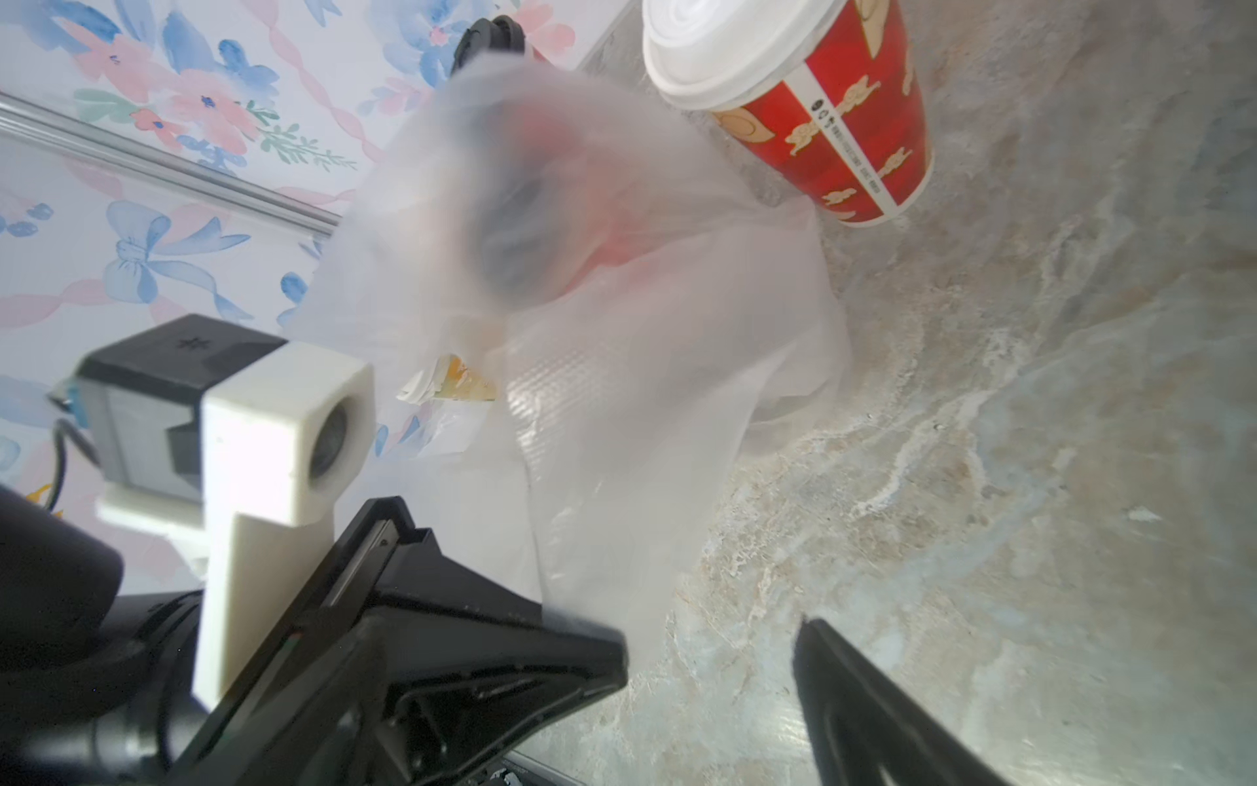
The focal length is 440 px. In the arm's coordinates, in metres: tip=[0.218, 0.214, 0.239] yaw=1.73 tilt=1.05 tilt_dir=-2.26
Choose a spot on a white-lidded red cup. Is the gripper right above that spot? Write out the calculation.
White-lidded red cup: at (788, 101)
Where the gripper would land: (914, 568)
Error right in the picture ≈ 0.019 m, ignoring height (the point only appears left of the landing spot because of the viewpoint)
Error up in the picture ≈ 0.174 m
Picture right, in the arm's axes = (cos(yaw), sin(yaw)) = (cos(1.73), sin(1.73)) = (-0.159, 0.987)
Picture up, in the arm's axes = (-sin(yaw), cos(yaw)) = (-0.987, -0.159)
Move = error right × picture right + error up × picture up = 0.019 × (-0.159, 0.987) + 0.174 × (-0.987, -0.159) = (-0.175, -0.009) m
Target = tip + move = (0.218, 0.214) + (-0.175, -0.009) = (0.043, 0.205) m
Distance to move = √((-0.175)² + (-0.009)²) = 0.175 m
Lined up (within 0.02 m)? 0.175 ≥ 0.02, so no
